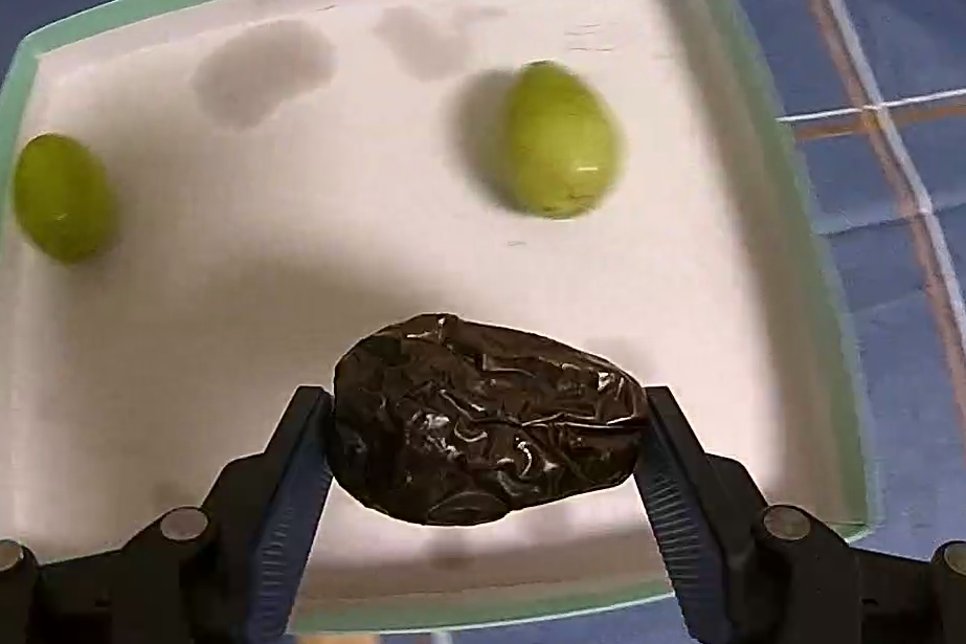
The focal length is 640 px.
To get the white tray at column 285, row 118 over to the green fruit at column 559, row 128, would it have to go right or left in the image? Right
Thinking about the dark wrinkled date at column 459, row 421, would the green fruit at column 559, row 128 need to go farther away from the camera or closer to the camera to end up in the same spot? Closer
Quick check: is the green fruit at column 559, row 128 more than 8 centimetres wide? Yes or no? No
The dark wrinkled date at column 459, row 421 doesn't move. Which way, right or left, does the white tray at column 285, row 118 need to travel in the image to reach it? Right
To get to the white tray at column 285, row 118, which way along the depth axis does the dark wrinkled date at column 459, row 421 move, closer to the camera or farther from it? Farther
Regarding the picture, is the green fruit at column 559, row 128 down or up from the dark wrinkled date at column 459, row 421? Up
